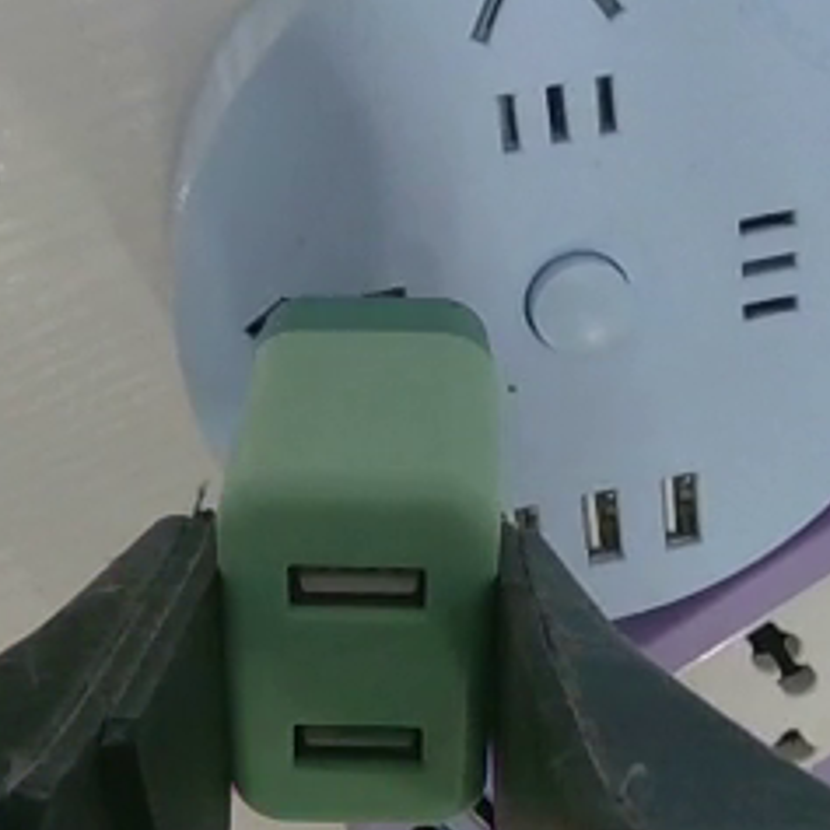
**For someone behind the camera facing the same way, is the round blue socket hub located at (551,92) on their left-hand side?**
No

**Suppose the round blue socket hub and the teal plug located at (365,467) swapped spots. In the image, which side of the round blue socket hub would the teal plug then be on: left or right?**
Right

